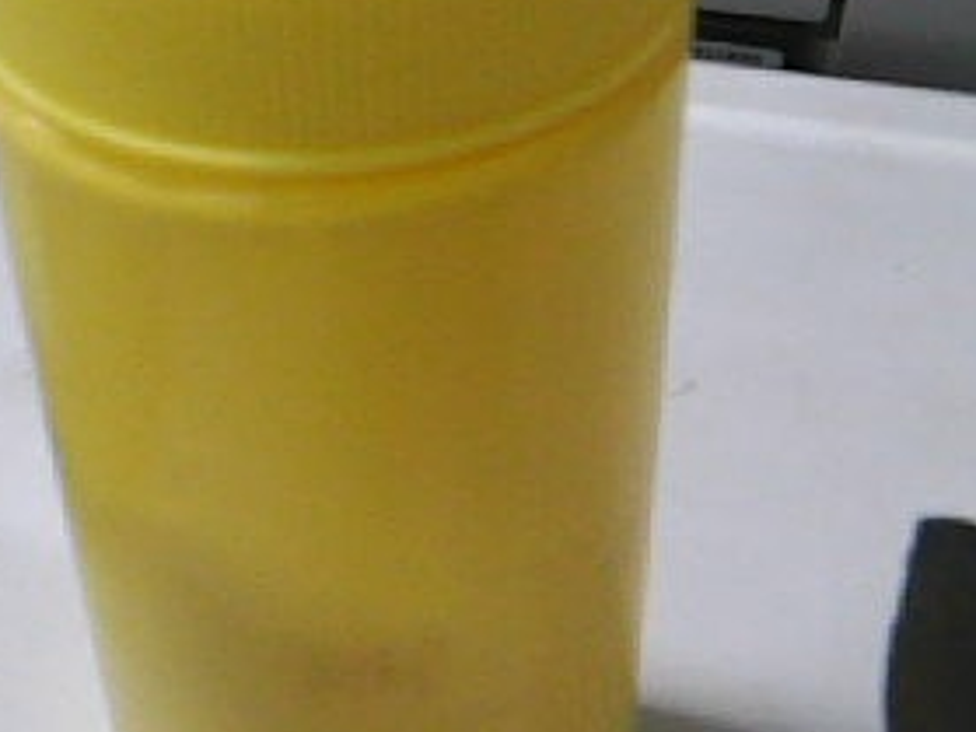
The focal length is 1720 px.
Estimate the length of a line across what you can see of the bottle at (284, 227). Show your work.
Actual size ≈ 5.7 cm
Edge pixels: (8, 227), (669, 227)
Size in the image = 669 - 8 = 661 px
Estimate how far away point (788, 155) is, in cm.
35.6
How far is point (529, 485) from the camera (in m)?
0.154
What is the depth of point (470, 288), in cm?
13.6
